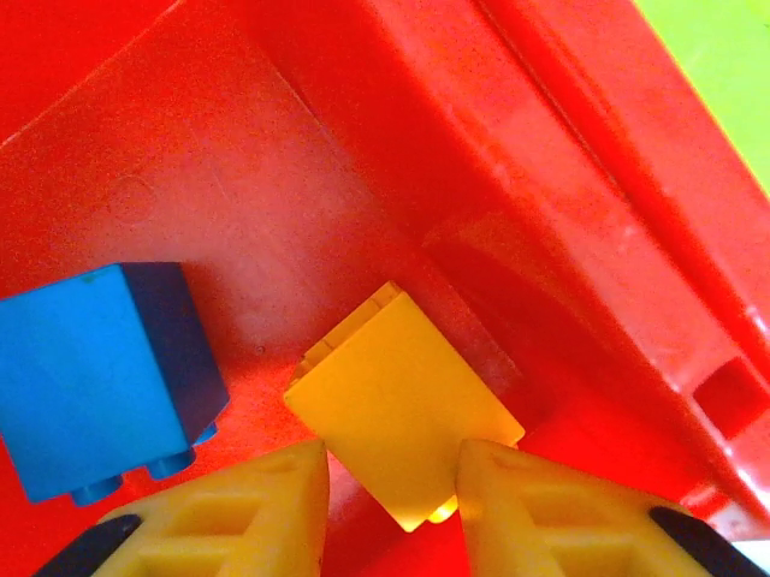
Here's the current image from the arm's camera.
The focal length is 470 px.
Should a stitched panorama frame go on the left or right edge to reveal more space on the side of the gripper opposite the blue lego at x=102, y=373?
right
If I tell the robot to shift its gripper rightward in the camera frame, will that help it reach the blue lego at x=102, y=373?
no
